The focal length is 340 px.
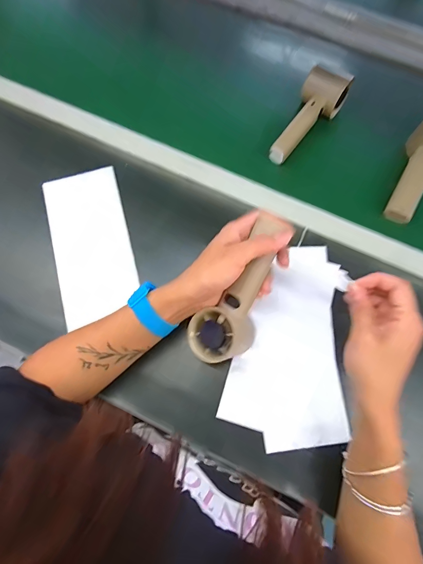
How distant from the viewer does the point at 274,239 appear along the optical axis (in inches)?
12.84

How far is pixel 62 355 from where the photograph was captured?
0.351 metres

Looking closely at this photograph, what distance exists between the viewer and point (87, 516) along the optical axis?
0.210 m

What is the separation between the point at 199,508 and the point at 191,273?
0.197 meters

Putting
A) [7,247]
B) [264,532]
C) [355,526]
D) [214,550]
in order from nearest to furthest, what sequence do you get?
[214,550] → [264,532] → [355,526] → [7,247]

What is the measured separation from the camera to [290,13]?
0.565m

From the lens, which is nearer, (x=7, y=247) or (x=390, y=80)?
(x=7, y=247)

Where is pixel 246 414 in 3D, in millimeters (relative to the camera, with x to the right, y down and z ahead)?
(42, 158, 408)

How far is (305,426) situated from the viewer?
0.395 meters

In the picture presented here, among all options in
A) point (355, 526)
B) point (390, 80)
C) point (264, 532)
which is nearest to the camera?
point (264, 532)

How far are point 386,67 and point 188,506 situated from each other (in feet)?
2.383

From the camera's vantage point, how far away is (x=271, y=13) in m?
0.570

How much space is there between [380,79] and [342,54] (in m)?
0.082

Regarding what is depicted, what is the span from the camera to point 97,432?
269 millimetres

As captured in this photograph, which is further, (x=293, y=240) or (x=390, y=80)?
(x=390, y=80)

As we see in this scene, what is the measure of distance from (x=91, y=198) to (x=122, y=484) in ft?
1.120

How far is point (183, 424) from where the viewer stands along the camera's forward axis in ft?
1.329

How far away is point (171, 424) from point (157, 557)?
19.6 centimetres

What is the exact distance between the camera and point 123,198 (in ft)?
1.567

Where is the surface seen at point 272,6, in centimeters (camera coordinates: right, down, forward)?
(10.2, -46.2, 57.2)

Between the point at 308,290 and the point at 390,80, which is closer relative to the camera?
the point at 308,290

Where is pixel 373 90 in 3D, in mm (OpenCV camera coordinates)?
(296, -349, 622)

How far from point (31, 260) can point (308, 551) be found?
0.534m
